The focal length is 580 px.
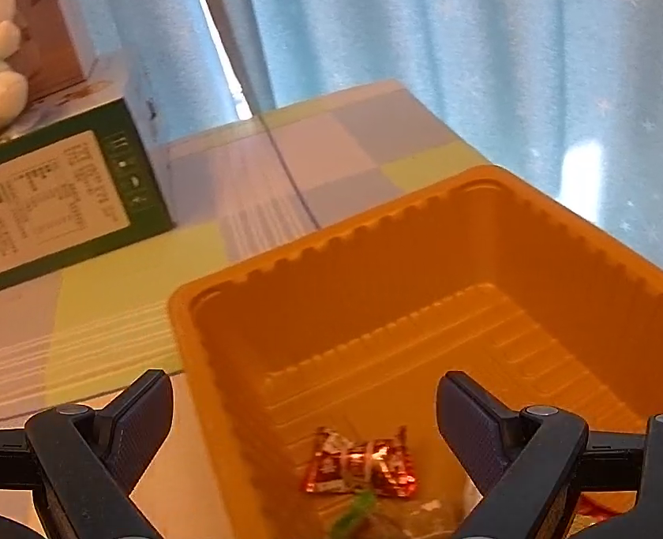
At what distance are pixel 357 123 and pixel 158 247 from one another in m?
0.249

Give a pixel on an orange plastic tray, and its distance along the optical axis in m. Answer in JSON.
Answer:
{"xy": [607, 240], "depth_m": 0.274}

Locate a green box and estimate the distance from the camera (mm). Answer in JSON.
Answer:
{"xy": [54, 208], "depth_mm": 461}

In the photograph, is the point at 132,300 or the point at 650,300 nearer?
the point at 650,300

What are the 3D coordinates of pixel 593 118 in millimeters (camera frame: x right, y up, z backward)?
(379, 212, -776)

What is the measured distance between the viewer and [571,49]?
28.15 inches

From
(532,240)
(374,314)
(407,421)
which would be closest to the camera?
(407,421)

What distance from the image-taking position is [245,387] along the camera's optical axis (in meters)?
0.306

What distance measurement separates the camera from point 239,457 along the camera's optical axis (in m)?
0.220

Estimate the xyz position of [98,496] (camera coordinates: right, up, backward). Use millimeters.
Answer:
(-29, -29, -68)

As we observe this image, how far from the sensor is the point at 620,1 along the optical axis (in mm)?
667

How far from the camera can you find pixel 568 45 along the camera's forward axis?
0.711 meters

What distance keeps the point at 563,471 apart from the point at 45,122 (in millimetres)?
470

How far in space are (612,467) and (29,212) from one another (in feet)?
1.592

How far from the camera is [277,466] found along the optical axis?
0.260m

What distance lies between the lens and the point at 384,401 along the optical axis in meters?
0.310

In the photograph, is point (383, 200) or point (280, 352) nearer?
point (280, 352)

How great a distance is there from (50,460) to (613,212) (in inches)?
36.51

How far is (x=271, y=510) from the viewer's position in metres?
0.207
